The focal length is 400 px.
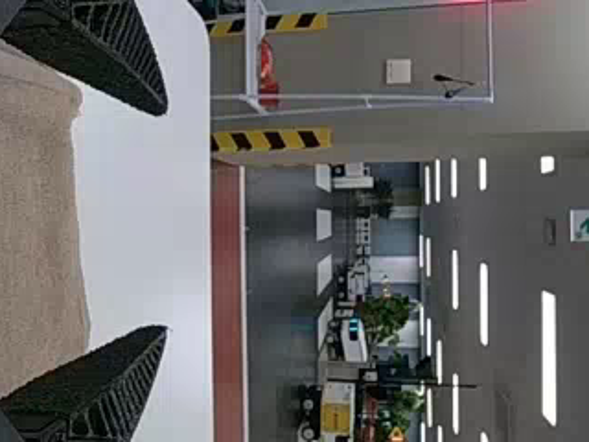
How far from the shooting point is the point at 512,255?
478.8cm

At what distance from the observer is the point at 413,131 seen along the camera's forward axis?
6.674 feet

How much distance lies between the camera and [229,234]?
9.507ft

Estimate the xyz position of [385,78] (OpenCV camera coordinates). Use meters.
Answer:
(0.483, -0.753, 2.063)

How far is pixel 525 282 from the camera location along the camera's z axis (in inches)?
172.32

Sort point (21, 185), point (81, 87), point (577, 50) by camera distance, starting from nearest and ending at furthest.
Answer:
point (21, 185)
point (81, 87)
point (577, 50)

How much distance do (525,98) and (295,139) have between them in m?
1.20

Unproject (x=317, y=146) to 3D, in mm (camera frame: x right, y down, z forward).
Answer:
(131, -408, 2181)

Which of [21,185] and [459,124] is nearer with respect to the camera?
[21,185]

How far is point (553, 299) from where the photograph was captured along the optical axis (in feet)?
11.85

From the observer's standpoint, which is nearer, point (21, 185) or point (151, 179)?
point (21, 185)

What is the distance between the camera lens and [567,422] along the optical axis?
131.95 inches

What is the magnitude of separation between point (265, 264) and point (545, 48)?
9.036 feet

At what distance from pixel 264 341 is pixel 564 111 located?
2.96 m

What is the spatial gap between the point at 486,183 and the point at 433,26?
452.6 cm

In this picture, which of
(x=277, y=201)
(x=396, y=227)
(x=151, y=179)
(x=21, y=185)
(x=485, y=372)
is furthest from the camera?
(x=396, y=227)

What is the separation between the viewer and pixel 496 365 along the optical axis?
5.55 metres

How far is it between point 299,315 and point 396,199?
203.33 inches

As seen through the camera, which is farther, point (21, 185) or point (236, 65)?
point (236, 65)

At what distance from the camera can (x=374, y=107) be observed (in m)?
1.94

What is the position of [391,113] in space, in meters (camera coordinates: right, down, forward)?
(0.511, -0.567, 2.059)

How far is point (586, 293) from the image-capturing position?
3.03 meters

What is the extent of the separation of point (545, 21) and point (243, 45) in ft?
5.17
